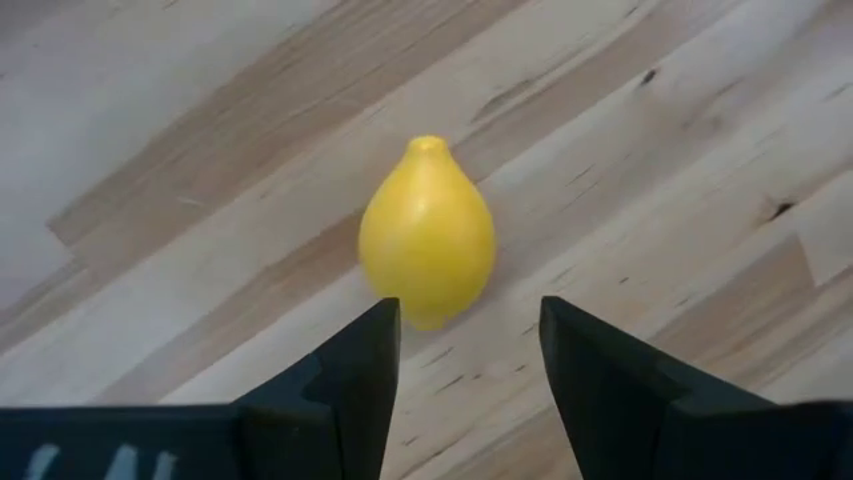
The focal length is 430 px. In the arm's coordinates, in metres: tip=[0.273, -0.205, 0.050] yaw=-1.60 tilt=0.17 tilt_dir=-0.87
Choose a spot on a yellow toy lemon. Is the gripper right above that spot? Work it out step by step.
Yellow toy lemon: at (428, 228)
Going straight down, the gripper lands at: (451, 274)
Error right in the image ~ -0.007 m
Error up in the image ~ 0.016 m
Image right, in the arm's axes = (cos(yaw), sin(yaw)) = (cos(-1.60), sin(-1.60)) = (-0.029, -1.000)
Image up, in the arm's axes = (-sin(yaw), cos(yaw)) = (1.000, -0.029)
Move = error right * image right + error up * image up = -0.007 * (-0.029, -1.000) + 0.016 * (1.000, -0.029) = (0.016, 0.007) m
Goal = tip + move = (0.273, -0.205) + (0.016, 0.007) = (0.289, -0.198) m
Distance to move = sqrt(0.016**2 + 0.007**2) = 0.017 m
Lined up (within 0.02 m)? 0.017 < 0.02, so yes
